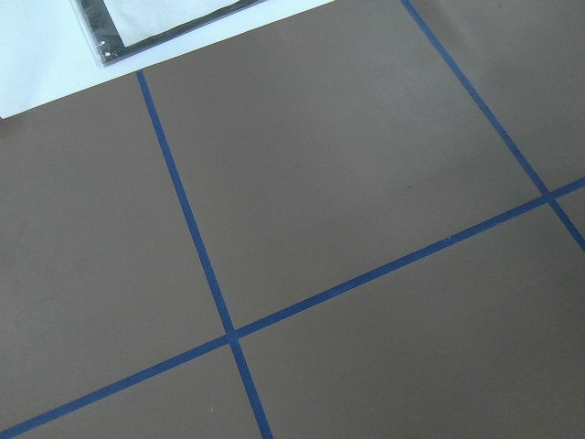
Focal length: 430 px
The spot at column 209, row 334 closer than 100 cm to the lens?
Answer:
Yep.
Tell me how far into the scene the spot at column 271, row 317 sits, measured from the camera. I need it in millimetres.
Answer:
463 mm.
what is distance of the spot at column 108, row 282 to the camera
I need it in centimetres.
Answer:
48.7 cm.
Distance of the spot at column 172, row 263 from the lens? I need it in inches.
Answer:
19.4 in.
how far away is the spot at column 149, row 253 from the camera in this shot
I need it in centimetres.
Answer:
49.7 cm.
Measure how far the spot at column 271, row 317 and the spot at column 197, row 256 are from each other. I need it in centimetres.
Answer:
11.3 cm.
